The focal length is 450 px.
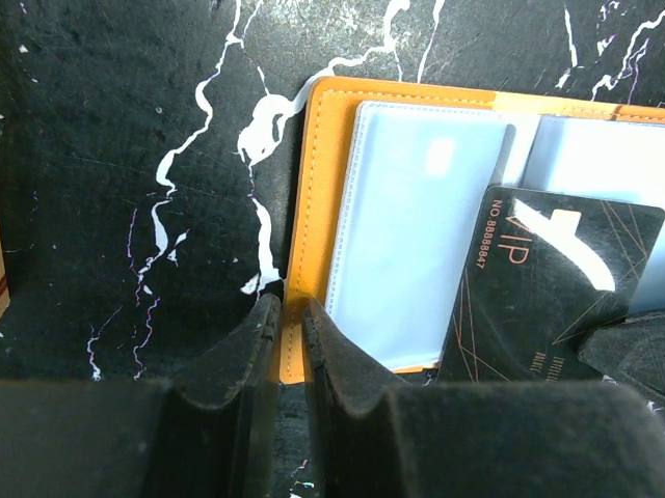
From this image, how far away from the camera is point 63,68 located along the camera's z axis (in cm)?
10.4

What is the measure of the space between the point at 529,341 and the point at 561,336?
1.1 centimetres

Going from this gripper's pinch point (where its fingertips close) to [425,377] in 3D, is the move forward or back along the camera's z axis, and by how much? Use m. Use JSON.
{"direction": "forward", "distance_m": 0.031}

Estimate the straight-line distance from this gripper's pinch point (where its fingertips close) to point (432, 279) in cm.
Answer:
5.1

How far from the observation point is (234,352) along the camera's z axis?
95 millimetres

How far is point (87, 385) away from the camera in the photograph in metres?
0.032

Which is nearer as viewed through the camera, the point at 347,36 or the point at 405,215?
the point at 347,36

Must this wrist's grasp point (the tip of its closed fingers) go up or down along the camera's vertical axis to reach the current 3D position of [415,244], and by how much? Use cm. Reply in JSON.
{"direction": "up", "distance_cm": 2.1}

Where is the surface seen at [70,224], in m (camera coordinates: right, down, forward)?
(-0.073, -0.007, 0.119)

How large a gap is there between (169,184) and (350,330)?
7.7 cm

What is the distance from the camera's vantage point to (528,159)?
0.149 m

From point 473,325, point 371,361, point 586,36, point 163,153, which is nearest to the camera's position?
point 371,361

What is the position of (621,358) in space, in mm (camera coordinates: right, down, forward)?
(95, 36, 155)

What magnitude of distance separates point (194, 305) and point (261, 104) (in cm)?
6.6

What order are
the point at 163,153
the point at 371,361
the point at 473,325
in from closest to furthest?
the point at 371,361 → the point at 163,153 → the point at 473,325

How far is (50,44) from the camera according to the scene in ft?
0.332

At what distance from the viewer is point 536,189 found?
150 millimetres

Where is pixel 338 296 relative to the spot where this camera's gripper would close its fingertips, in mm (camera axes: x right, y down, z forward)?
(16, -4, 0)

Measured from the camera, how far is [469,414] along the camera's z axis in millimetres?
33

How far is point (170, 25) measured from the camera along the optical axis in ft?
0.353

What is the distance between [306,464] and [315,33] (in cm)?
16.1

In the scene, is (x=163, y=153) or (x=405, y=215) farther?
(x=405, y=215)

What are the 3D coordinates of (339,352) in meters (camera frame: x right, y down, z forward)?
(0.001, 0.022, 0.097)

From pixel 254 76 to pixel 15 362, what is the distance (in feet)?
0.371

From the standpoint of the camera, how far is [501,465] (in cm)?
3.1

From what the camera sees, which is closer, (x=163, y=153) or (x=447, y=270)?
(x=163, y=153)

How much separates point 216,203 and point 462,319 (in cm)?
9.7
